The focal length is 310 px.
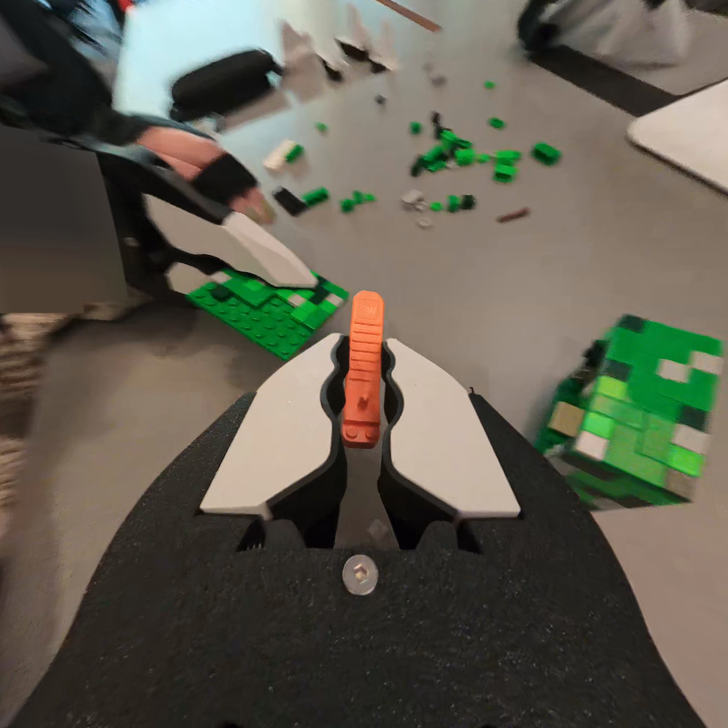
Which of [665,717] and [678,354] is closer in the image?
[665,717]

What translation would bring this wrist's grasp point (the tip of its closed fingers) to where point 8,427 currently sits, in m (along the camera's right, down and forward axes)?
(-0.265, 0.057, 0.084)

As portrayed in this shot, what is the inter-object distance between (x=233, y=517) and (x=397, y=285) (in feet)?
0.66

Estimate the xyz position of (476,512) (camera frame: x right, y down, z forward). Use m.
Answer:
(0.023, 0.030, 0.062)

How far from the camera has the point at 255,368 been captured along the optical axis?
0.721ft

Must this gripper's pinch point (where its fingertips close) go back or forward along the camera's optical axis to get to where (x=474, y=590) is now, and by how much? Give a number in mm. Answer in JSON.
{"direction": "back", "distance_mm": 96}

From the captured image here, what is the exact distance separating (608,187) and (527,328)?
15.7 centimetres

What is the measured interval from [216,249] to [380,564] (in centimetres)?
17.2

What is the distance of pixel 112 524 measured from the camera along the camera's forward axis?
18.3 cm

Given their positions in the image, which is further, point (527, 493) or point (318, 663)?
point (527, 493)

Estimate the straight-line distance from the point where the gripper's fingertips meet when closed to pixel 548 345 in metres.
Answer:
0.13

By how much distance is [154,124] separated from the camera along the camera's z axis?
17.6 cm

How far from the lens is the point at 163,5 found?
3.221 feet

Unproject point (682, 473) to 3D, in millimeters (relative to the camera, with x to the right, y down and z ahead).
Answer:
(100, 34, 96)

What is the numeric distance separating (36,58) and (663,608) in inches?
34.79

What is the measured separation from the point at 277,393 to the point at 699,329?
0.799 ft

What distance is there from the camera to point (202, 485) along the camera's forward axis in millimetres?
67

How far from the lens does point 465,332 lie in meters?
0.21

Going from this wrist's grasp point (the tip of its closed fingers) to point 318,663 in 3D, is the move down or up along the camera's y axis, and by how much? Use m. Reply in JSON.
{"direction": "down", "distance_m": 0.050}

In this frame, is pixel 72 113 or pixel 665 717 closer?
pixel 665 717

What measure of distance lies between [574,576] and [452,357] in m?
0.15

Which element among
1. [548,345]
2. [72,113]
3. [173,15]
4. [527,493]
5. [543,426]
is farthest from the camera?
[173,15]

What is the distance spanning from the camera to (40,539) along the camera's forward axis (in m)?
0.19

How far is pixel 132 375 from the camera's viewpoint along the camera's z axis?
9.26 inches

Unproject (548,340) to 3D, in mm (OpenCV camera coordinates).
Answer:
(117, -15, 193)

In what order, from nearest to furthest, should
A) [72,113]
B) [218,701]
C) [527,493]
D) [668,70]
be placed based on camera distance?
[218,701] → [527,493] → [668,70] → [72,113]

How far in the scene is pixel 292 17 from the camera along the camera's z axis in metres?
0.70
